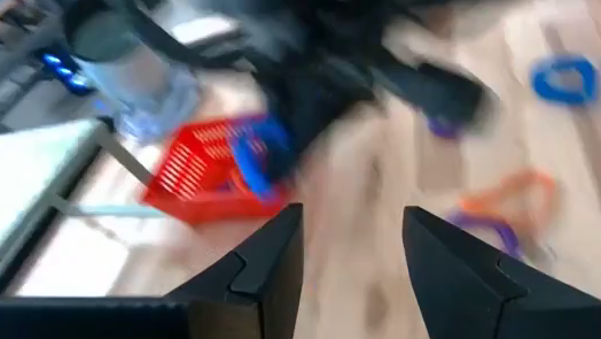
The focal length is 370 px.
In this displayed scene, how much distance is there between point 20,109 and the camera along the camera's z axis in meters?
3.13

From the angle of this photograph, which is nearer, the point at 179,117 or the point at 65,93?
the point at 179,117

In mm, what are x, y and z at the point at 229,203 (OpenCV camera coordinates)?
(-65, 32, 350)

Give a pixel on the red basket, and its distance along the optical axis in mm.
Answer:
(211, 171), 461 mm

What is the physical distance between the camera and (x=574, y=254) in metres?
0.24

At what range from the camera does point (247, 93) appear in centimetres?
54.9

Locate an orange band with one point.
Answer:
[508,197]

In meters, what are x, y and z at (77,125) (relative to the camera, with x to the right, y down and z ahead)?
(-0.213, -0.042, 0.364)

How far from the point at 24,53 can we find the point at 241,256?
12.205ft

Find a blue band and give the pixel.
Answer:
(566, 77)

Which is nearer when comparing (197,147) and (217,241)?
(217,241)

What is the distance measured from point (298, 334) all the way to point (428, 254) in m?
0.23

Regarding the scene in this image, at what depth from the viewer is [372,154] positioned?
0.37 metres

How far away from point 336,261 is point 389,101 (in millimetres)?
193

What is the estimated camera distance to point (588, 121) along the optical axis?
292 millimetres

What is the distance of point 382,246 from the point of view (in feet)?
0.99

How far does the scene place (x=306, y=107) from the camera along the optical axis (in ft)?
0.65

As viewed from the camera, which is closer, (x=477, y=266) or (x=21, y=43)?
(x=477, y=266)

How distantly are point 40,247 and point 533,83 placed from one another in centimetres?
62.1

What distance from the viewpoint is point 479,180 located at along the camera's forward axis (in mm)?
301
